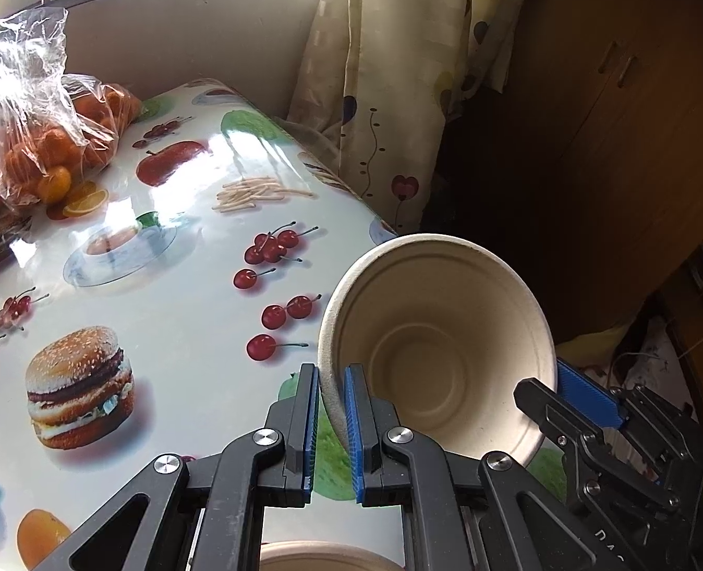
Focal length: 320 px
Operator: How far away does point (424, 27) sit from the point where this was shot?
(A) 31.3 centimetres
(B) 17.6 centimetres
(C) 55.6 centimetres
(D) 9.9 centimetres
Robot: A
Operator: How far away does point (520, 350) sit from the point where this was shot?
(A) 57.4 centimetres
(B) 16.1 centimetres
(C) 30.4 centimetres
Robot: B
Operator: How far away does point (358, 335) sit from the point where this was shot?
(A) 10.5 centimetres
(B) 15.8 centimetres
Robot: B
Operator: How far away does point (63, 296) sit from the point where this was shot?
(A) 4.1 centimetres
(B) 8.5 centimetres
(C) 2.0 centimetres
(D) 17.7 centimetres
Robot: D
